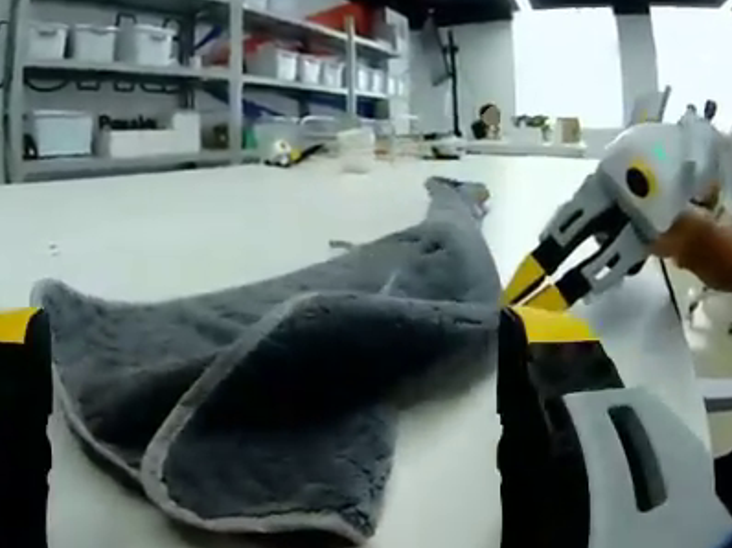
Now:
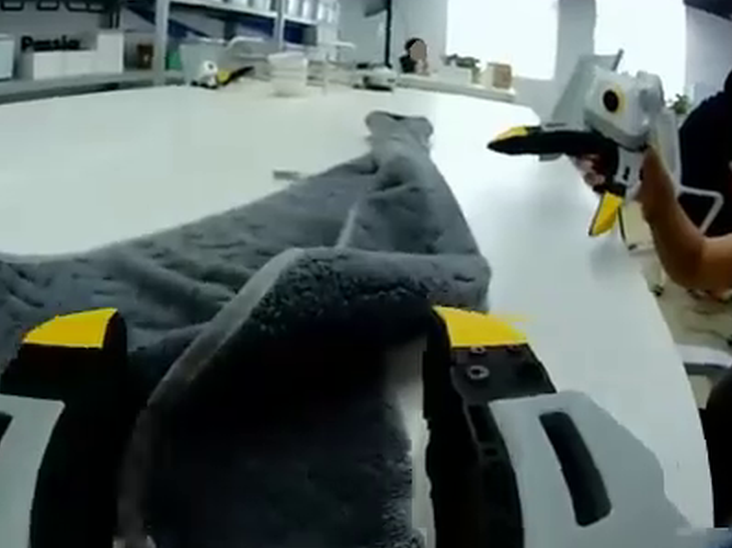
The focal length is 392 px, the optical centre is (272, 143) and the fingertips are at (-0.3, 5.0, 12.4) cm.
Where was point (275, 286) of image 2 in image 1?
[289, 314]
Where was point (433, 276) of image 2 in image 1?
[431, 317]
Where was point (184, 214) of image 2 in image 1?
[245, 277]
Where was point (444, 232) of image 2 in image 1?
[473, 287]
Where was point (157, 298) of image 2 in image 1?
[209, 337]
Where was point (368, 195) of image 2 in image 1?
[412, 259]
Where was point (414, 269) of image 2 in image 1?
[416, 310]
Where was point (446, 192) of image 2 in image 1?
[484, 253]
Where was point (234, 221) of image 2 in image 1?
[287, 282]
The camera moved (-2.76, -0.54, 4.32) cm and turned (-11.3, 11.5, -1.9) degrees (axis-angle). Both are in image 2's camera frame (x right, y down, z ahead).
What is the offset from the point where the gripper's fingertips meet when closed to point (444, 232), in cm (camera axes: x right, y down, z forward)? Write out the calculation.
In image 1: (473, 287)
Lens distortion: too large to triangulate
Estimated depth ≈ 25.8 cm
Right of the camera ≈ 12.4 cm
Down from the camera ≈ 6.4 cm
Offset = (right, down, depth) - fingertips = (12.4, 6.4, 25.8) - (-0.3, 5.0, 12.4) = (12.7, 1.4, 13.4) cm
Would the fingertips close on that exact spot? no
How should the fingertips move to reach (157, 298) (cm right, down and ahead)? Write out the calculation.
In image 1: (209, 337)
Lens distortion: too large to triangulate
Estimated depth ≈ 18.8 cm
Right of the camera ≈ -6.1 cm
Down from the camera ≈ 8.2 cm
Offset = (right, down, depth) - fingertips = (-6.1, 8.2, 18.8) - (-0.3, 5.0, 12.4) = (-5.8, 3.2, 6.4) cm
Would the fingertips close on that exact spot? no
